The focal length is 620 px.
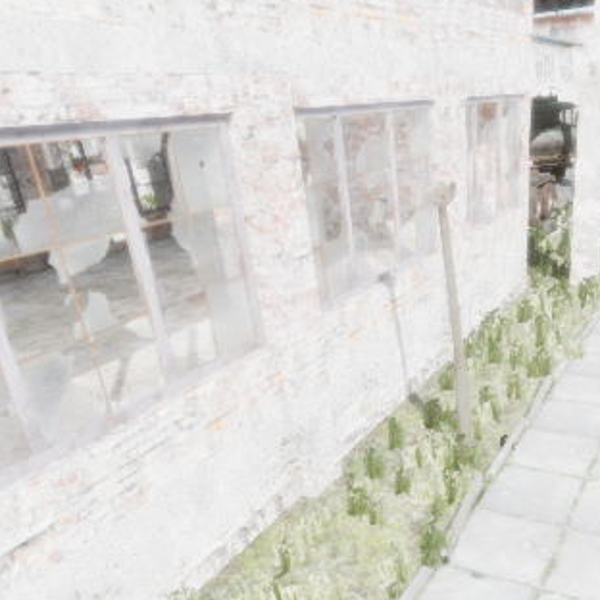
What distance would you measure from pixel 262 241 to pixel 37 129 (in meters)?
2.18

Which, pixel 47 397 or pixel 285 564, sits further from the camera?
pixel 47 397

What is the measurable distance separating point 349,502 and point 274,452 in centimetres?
99

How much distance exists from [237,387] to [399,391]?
3596 millimetres

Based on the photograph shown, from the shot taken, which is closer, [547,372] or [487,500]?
[487,500]

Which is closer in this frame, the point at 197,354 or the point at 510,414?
the point at 510,414

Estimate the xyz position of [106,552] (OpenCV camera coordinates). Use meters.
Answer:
(-1.54, 2.05, 4.95)

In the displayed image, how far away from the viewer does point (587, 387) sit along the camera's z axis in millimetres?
8747

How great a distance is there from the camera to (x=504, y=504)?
20.6 ft

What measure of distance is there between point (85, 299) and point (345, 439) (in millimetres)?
7011

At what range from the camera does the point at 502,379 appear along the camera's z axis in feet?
30.0

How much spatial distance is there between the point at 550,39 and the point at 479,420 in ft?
170

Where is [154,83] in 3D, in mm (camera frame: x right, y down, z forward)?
(-1046, -1576, 5354)

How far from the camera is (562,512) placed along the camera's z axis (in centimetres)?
596

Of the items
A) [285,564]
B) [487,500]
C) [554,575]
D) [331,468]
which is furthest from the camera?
[331,468]

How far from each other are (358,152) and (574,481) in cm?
1079

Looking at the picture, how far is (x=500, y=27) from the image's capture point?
1148 centimetres

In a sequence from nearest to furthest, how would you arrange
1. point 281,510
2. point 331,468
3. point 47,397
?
point 281,510, point 331,468, point 47,397

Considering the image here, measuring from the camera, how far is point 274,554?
611cm

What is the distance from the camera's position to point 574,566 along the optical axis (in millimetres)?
5155

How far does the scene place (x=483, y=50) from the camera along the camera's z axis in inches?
429

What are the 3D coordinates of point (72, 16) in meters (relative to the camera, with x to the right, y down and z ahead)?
(-1.44, -1.79, 4.80)

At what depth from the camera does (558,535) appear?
5617 millimetres
